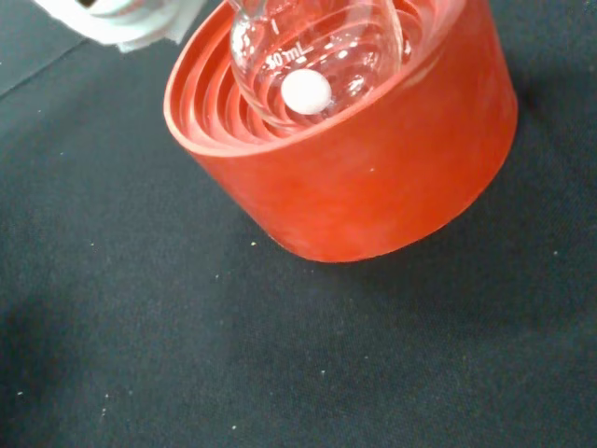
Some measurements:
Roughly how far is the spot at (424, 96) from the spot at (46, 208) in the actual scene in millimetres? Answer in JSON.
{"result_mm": 204}
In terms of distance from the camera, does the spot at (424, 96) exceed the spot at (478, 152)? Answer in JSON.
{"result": false}
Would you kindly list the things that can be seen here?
There is a clear glass flask, a red ringed holder, part of a white object and a dark surface.
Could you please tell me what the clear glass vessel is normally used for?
It is normally used for holding and mixing liquids in a laboratory.
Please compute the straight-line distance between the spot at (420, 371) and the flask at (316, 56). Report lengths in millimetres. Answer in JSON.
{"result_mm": 85}
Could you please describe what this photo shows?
A clear glass flask rests in a round red holder with stepped rings inside, standing on a dark, speckled surface. Part of a white object shows at the top left edge of the view.
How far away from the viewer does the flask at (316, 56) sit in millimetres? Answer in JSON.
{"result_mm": 152}
